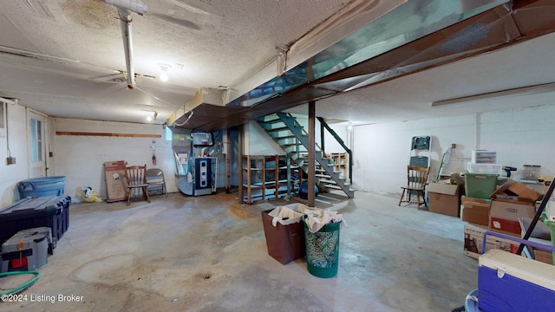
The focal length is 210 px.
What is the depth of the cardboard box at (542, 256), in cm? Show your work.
Edge pixels: (533, 249), (554, 264)
Real span ≈ 24.2 cm
Span in the image = √((554 − 533)² + (264 − 249)²) = 26 px
Depth = focal length × real span ÷ span in the image = 210 × 24.2 ÷ 26 = 195.5 cm
